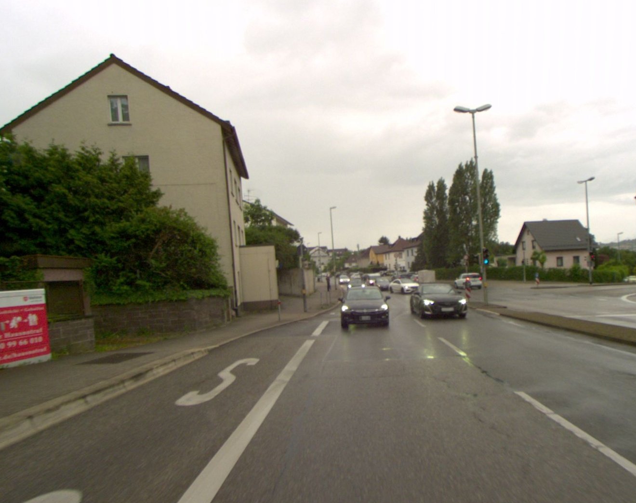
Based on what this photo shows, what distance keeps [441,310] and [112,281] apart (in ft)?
42.0

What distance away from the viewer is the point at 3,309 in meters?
9.49

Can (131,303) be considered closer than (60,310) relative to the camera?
No

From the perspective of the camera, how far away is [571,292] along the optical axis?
3170 centimetres

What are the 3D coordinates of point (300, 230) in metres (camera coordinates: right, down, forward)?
(-1.58, -1.97, 45.30)

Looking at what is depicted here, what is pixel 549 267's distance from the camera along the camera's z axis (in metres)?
63.3

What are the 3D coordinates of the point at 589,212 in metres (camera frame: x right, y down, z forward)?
(26.64, -3.73, 41.15)

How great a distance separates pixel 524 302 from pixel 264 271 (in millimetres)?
15448

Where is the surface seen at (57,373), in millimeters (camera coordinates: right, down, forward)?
(-5131, 2463, 9066)

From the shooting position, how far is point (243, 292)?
84.8 feet

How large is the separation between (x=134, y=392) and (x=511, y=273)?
5774 cm

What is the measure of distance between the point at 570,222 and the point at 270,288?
59.9 meters

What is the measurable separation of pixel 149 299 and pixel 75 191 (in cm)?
464

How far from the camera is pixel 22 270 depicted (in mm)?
12876

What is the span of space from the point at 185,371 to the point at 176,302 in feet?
22.4

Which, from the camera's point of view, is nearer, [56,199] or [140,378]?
[140,378]

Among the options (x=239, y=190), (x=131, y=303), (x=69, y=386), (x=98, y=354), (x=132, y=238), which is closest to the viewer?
(x=69, y=386)

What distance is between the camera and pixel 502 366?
7747 mm

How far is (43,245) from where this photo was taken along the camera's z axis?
16968 mm

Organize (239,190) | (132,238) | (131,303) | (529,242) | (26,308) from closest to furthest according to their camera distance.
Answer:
(26,308)
(131,303)
(132,238)
(239,190)
(529,242)

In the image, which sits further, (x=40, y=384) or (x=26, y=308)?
(x=26, y=308)

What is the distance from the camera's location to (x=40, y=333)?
33.1ft

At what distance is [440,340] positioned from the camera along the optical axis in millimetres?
11642
